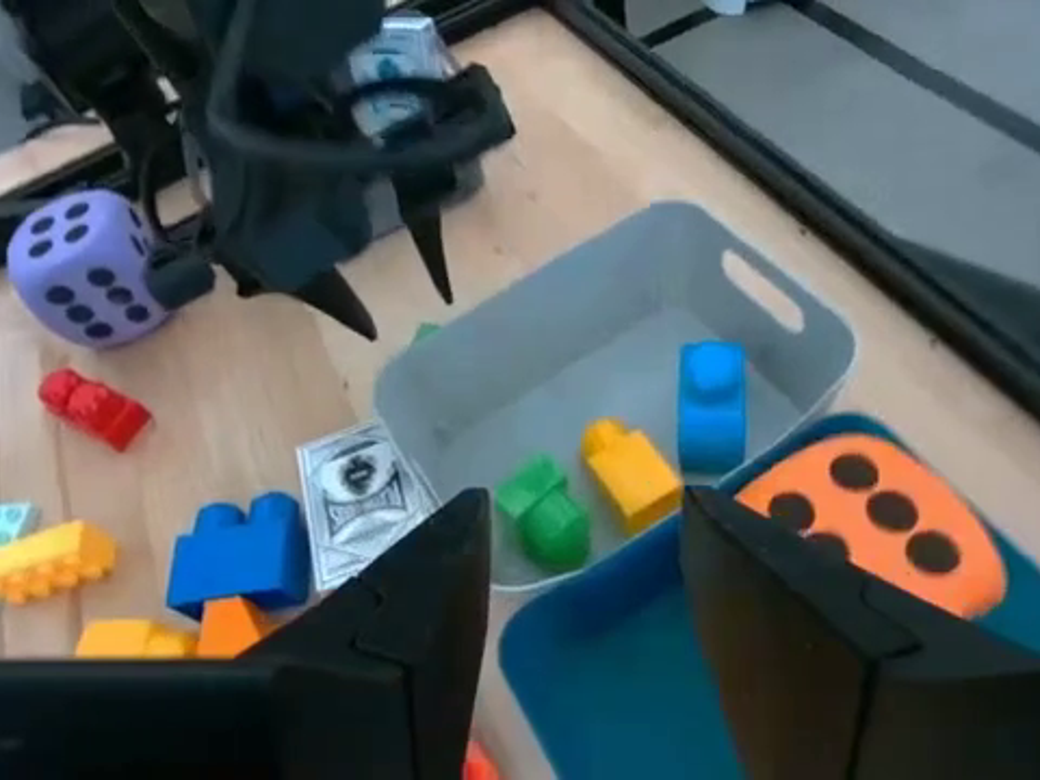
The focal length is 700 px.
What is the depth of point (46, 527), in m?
0.432
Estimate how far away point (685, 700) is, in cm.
30.6
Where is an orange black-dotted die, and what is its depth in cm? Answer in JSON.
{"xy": [850, 490], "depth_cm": 26.1}
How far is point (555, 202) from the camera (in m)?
0.495
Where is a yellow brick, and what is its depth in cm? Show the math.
Location: (638, 479)
Edges: (601, 485), (658, 453)
Span in pixels = sqrt((658 - 601)^2 + (485 - 453)^2) = 65 px
Physical span: about 3.1 cm
Depth = focal length * physical span / span in pixels = 700 * 3.1 / 65 = 33.4 cm
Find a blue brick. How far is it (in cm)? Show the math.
Location: (243, 551)
Edges: (171, 563), (307, 547)
Span in pixels = sqrt((307 - 171)^2 + (563 - 547)^2) = 137 px
Physical span: about 7.0 cm
Depth = focal length * physical span / span in pixels = 700 * 7.0 / 137 = 35.8 cm
